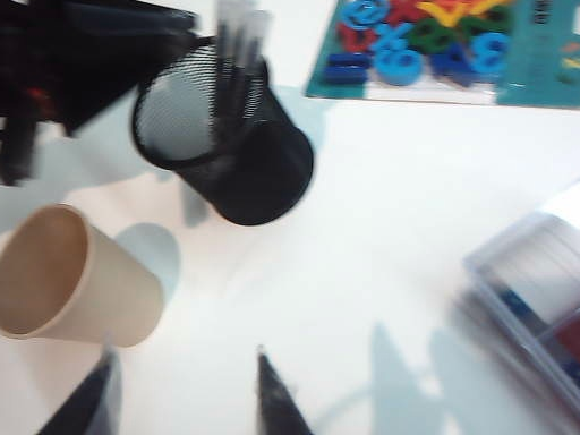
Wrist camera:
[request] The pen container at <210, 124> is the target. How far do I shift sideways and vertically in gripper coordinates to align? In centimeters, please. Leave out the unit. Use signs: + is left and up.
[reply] [1.2, -8.3]
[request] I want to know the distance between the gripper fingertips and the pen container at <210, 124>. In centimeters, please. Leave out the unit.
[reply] 26.9
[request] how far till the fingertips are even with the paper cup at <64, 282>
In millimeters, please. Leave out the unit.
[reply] 184
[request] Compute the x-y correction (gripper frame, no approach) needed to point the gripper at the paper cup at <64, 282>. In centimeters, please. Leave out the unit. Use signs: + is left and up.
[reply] [10.6, -16.4]
